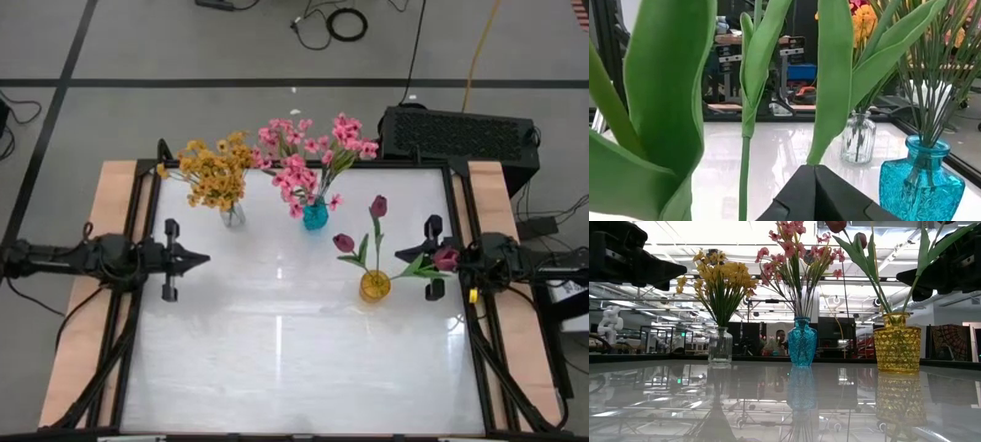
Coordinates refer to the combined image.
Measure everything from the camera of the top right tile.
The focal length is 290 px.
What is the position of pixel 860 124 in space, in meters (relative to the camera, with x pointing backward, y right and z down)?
(-0.519, 0.138, 0.025)

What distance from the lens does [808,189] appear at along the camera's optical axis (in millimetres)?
81

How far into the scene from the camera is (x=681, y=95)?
0.076m

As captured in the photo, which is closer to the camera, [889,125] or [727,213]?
[727,213]

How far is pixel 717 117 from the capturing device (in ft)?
2.438

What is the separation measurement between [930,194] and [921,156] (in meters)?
0.040

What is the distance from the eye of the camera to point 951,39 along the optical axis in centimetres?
24.4

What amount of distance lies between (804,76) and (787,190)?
4.006m

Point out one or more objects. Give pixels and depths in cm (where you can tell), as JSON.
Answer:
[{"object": "stem", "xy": [743, 179]}, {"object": "tulip leaf", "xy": [831, 99], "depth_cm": 13.6}]

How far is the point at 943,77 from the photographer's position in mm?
265

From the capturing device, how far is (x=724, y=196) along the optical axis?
412 millimetres

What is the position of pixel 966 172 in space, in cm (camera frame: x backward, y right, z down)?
(-49.2, 32.1, 10.9)

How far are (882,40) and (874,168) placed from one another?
1.366 feet

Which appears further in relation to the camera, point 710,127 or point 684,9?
point 710,127

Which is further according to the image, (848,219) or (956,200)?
(956,200)

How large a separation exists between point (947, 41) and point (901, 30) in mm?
142

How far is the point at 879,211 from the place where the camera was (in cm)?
6.8

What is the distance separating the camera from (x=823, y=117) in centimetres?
13.8
